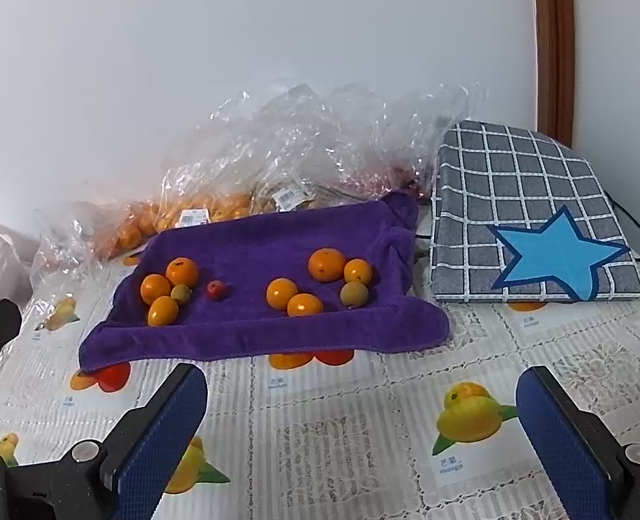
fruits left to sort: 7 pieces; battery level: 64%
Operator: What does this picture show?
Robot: It shows a robot gripper facing a table where small fruits rest on a purple towel, with clear plastic bags of fruit behind it and a grey checked cloth item with a blue star beside it.
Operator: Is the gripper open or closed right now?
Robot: Open
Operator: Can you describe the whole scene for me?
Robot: A table with a white, fruit-patterned lace cover stands against a pale wall. A purple cloth holds two loose groups of mostly orange fruits, with crinkled clear plastic bags behind it and a grey checked item bearing a blue star on the right. Two gripper fingers with blue pads reach in from the bottom corners.
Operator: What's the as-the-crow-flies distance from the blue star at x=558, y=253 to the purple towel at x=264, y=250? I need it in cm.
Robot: 36.6cm.
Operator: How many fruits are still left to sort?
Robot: There are 7 pieces left to sort.
